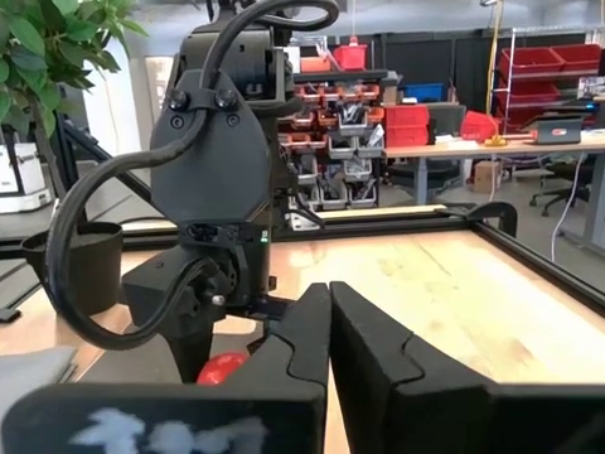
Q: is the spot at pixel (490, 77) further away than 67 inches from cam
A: Yes
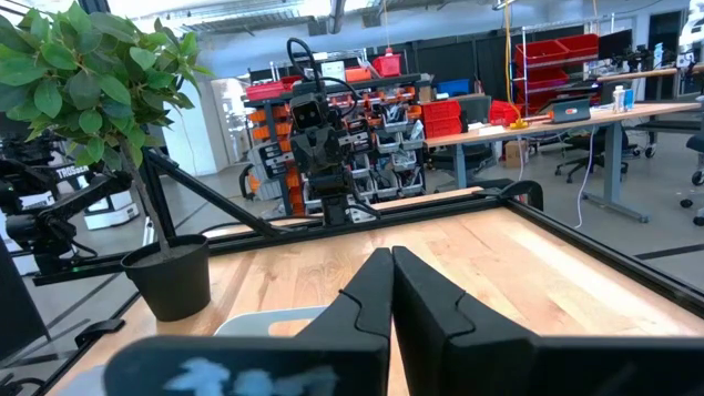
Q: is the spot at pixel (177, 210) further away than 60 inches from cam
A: Yes
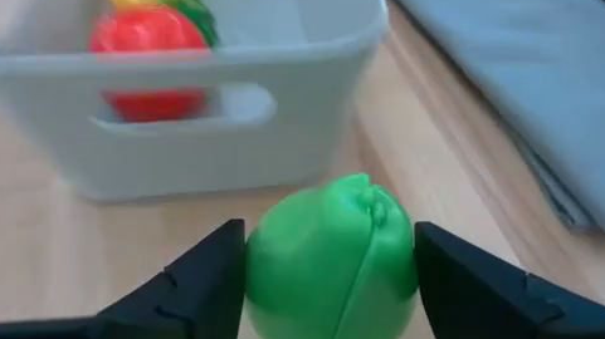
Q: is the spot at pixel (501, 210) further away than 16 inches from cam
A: No
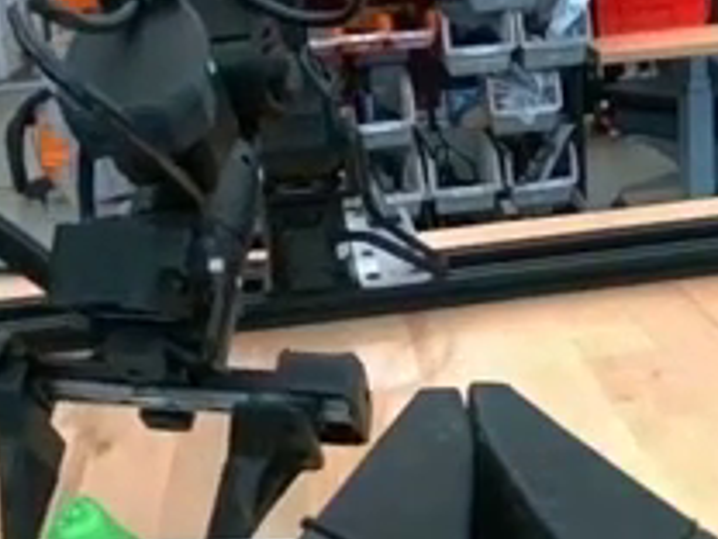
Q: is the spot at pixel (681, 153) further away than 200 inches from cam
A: No
